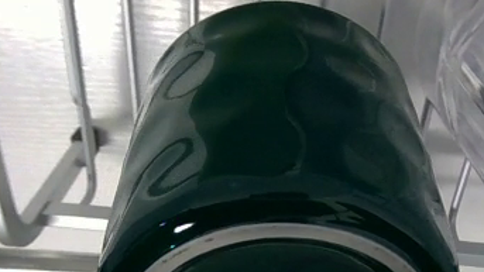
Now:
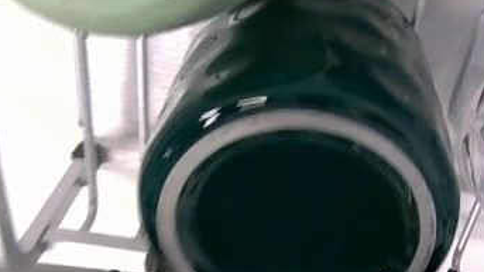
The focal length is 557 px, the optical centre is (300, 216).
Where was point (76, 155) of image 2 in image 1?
[75, 139]
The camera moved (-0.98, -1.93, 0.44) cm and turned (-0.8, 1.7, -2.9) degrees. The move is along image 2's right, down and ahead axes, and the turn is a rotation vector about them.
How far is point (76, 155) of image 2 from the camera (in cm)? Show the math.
In image 1: (75, 139)
Lens distortion: small
Corrected for the turn = (75, 139) rotated by (0.8, -1.7, 2.9) degrees = (59, 118)
Shift in y = 118 - 155 = -37 px
Pixels from centre = 118 - 216 = -98 px
Depth = (focal length · move down - pixels from centre · move ahead) / shift = (557 · (-1.93) - (-98) · 0.44) / (-37) = (-1075.01 - (-43.12)) / (-37) = -1031.89 / (-37) = 27.9 cm
